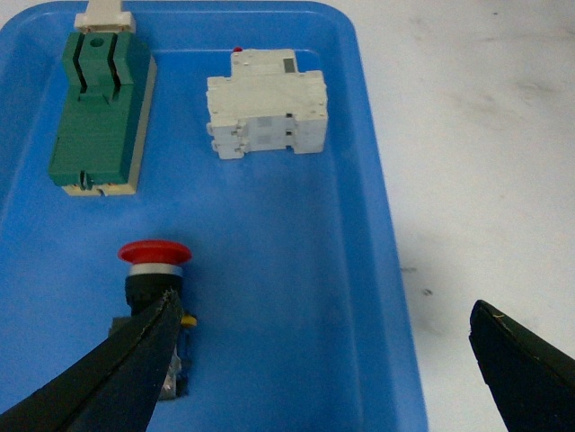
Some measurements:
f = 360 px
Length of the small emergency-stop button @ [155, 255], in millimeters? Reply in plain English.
The span of the small emergency-stop button @ [155, 255] along its longest direction is 36 millimeters.
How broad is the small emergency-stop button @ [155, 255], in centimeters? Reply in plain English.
For the small emergency-stop button @ [155, 255], the width is 1.2 centimeters.
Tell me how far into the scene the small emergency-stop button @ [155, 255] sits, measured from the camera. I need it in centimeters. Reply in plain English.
The z-distance from the camera to the small emergency-stop button @ [155, 255] is 18.4 centimeters.
